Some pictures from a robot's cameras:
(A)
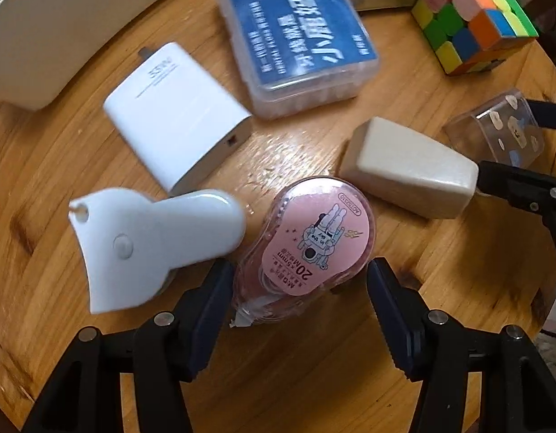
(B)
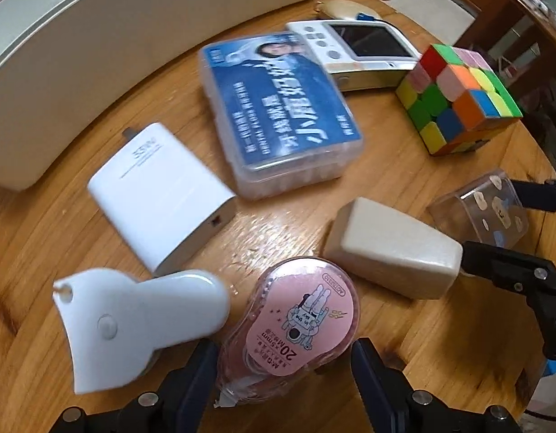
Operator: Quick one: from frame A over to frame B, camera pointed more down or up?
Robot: up
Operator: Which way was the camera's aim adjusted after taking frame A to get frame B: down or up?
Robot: up
